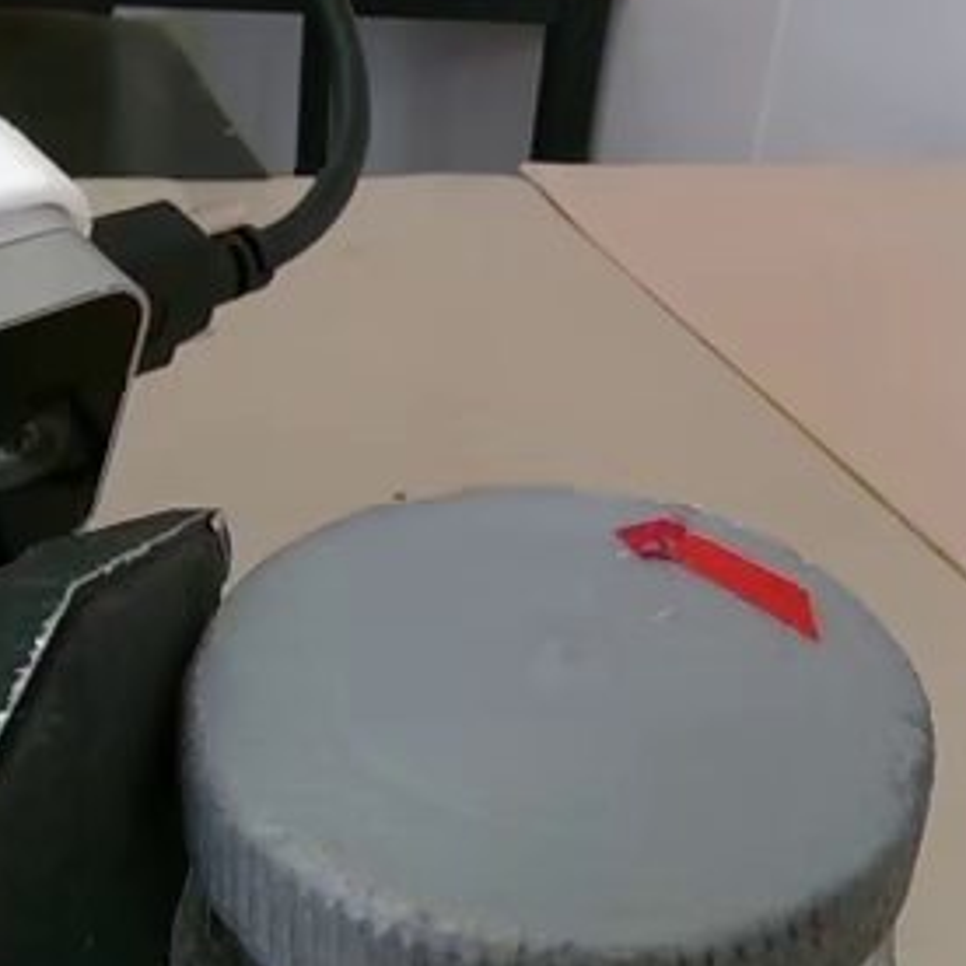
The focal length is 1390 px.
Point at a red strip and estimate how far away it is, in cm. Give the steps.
Location: (663, 537)
Endpoints: (633, 526), (812, 612)
Size in pixels = √((812 - 633)² + (612 - 526)²) = 199 px
True size ≈ 1.4 cm
Depth = focal length × true size / size in pixels = 1390 × 1.4 / 199 = 9.8 cm
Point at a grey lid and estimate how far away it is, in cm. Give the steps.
Location: (540, 806)
Endpoints: (183, 777), (929, 777)
Size in pixels = 929 - 183 = 746 px
True size ≈ 4.1 cm
Depth = focal length × true size / size in pixels = 1390 × 4.1 / 746 = 7.6 cm
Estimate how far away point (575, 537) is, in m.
0.10
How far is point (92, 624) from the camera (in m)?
0.08
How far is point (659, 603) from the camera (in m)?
0.09
